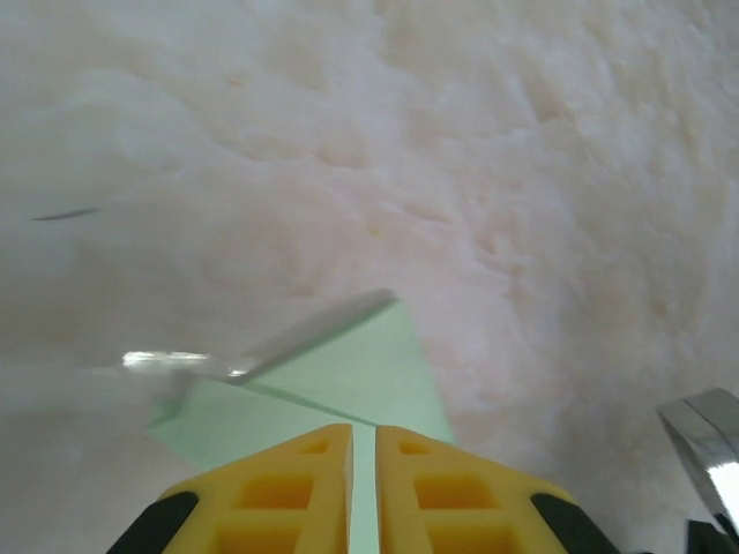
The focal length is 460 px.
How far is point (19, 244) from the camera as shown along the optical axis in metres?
0.10

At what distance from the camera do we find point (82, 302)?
10.7cm

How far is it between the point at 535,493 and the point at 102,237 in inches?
4.24

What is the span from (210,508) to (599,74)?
0.28 metres

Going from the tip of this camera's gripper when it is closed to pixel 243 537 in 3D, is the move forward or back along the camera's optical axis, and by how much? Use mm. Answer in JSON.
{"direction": "back", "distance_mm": 35}

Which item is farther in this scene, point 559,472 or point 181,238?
point 559,472

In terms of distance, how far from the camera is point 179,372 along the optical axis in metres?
0.12

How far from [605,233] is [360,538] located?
0.19 meters

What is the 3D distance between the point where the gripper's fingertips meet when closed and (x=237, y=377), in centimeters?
4.8

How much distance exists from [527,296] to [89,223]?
165mm

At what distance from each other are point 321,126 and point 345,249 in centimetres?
4.1

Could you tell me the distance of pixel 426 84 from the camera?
0.574 ft

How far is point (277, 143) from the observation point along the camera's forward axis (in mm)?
138

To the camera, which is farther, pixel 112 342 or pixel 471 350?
pixel 471 350

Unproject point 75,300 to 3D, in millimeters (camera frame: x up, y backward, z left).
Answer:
(-5, -106, 68)

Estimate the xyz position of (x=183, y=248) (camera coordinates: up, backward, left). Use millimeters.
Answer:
(9, -121, 48)

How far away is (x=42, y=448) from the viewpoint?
0.330ft

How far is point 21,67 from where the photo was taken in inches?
4.09

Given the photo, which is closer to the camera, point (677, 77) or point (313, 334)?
point (313, 334)

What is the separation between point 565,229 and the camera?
218mm

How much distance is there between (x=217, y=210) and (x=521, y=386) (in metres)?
0.14

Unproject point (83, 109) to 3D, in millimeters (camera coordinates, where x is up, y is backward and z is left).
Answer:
(42, -110, 68)

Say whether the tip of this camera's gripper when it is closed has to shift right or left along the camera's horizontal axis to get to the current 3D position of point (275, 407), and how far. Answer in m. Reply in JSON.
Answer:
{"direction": "left", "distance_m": 0.026}

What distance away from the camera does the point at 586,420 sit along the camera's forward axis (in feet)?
0.70

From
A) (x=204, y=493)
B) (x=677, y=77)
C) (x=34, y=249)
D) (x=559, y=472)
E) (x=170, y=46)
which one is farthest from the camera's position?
(x=677, y=77)

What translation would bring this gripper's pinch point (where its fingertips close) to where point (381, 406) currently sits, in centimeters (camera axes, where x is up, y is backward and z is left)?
(-0.8, -5.8, -0.6)

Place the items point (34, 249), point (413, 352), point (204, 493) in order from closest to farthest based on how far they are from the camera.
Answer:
point (204, 493) → point (34, 249) → point (413, 352)
